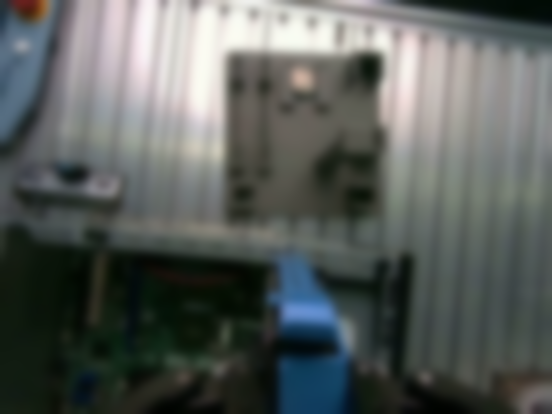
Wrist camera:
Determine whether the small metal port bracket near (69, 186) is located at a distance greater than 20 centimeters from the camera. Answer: Yes
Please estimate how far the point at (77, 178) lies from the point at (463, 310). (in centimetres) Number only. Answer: 49.4
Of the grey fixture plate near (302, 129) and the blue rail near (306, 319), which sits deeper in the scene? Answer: grey fixture plate
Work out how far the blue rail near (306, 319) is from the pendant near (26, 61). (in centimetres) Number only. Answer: 47.3
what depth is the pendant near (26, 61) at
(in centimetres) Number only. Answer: 40.0
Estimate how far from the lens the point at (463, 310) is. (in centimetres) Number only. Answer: 46.5
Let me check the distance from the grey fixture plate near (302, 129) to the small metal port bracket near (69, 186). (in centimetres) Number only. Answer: 27.5
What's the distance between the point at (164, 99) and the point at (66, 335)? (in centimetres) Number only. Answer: 31.6
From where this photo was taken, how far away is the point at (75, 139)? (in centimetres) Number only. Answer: 43.5
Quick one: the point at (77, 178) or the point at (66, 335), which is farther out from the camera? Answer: point at (66, 335)
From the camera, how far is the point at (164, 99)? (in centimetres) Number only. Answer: 44.5
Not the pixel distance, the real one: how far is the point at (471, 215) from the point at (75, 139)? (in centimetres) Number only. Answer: 53.9
